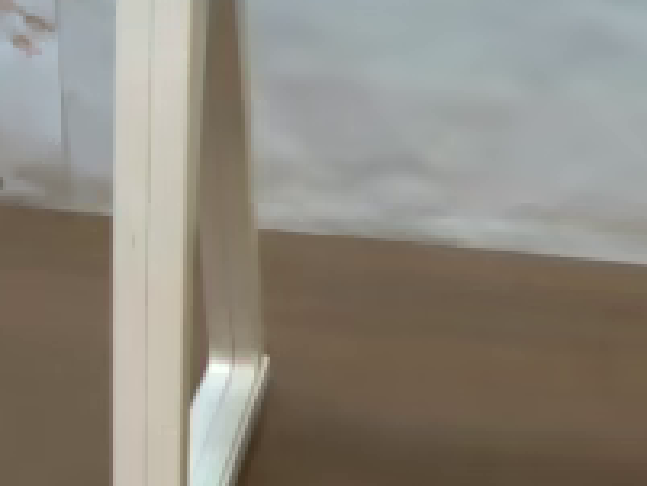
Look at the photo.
Tell me how far into the scene the surface at (x=339, y=214) sits, measured from the camera. A rough figure will do. -> I'd say 65 cm.
Who's farther from the camera here, the surface at (x=291, y=365) or the surface at (x=149, y=477)? -> The surface at (x=291, y=365) is farther.
Okay, the surface at (x=403, y=78) versus the surface at (x=220, y=123): which one's closer to the camera? -> The surface at (x=220, y=123) is nearer.
what depth is the surface at (x=439, y=172) at
A rough figure will do. -> Its depth is about 63 cm.
Checking: how far is the surface at (x=609, y=172) from my camera right now? A rough figure will do. -> The surface at (x=609, y=172) sits about 62 cm away.
